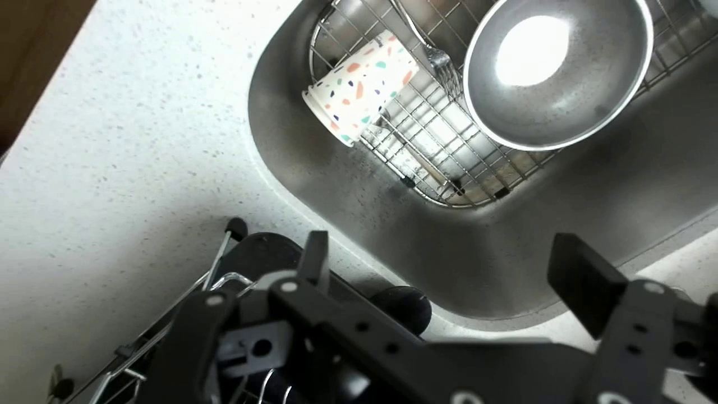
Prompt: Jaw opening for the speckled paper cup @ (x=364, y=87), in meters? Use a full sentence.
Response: The real width of the speckled paper cup @ (x=364, y=87) is roughly 0.071 meters.

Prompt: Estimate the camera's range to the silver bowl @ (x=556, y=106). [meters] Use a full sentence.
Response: The silver bowl @ (x=556, y=106) has a depth from the camera of 0.505 meters.

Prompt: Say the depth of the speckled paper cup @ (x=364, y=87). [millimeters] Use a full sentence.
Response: The camera sees the speckled paper cup @ (x=364, y=87) at a depth of 452 millimeters.

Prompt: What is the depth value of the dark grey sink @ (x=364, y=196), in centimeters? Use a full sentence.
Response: The z-distance from the camera to the dark grey sink @ (x=364, y=196) is 50.5 centimeters.

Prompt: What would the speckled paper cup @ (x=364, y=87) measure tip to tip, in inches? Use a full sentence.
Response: The estimated length of the speckled paper cup @ (x=364, y=87) is 4.8 inches.

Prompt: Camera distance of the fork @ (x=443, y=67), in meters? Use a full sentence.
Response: The estimated depth of the fork @ (x=443, y=67) from the camera is 0.515 meters.

